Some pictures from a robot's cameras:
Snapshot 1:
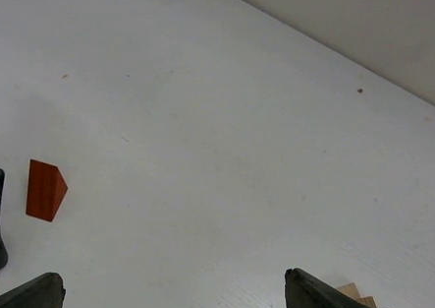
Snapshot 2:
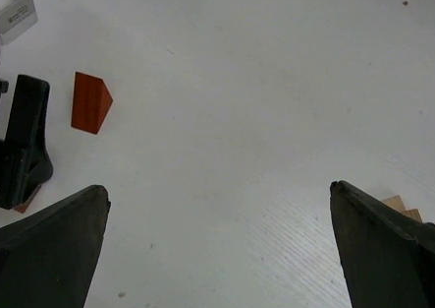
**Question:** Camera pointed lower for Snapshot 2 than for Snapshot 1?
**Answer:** yes

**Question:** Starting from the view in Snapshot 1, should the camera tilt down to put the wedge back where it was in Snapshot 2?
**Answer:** yes

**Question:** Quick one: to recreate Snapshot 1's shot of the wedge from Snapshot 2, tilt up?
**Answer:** yes

